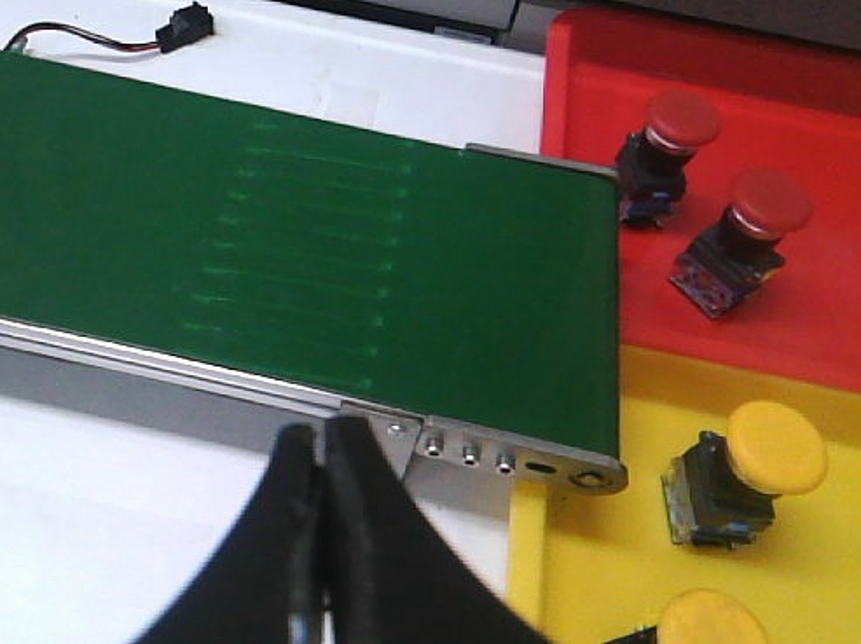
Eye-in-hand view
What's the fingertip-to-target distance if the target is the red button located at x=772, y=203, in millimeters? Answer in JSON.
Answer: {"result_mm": 362}
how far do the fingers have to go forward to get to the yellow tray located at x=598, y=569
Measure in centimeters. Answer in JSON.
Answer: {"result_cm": 20.7}
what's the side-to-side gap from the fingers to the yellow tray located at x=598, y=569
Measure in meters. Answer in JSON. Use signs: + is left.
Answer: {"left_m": -0.118}
